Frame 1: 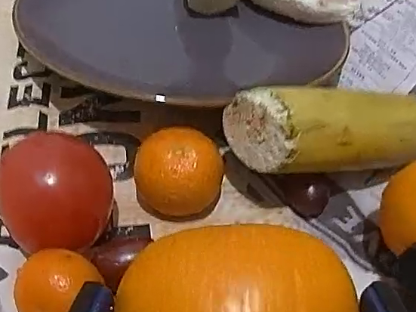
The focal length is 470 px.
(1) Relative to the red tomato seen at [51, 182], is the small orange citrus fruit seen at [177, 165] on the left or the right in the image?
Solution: right
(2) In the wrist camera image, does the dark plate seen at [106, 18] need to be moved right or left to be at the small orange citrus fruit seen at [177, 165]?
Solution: right
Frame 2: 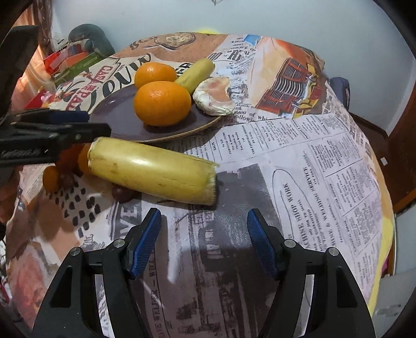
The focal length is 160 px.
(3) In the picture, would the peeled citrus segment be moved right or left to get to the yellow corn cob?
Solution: left
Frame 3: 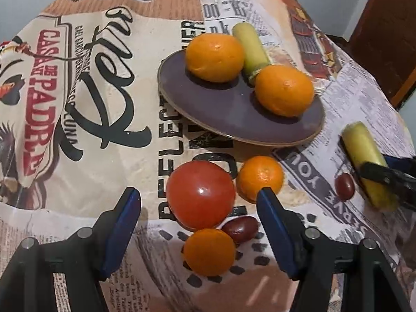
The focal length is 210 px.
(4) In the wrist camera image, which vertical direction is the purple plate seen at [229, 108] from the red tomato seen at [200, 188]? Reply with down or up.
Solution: up
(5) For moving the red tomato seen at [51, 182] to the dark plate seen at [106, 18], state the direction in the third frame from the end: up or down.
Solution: up
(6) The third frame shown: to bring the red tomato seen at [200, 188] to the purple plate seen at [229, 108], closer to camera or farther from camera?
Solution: farther
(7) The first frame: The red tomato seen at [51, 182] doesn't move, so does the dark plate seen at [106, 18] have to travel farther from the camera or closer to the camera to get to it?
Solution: closer
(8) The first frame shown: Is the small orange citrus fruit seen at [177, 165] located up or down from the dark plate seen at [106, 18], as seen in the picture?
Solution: down
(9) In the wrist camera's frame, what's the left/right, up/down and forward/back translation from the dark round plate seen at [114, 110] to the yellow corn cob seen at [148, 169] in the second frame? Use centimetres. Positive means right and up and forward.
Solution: (+9.3, -8.9, -9.3)
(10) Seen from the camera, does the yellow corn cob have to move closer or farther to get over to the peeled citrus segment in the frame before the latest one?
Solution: farther
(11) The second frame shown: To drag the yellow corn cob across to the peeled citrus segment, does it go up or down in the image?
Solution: up
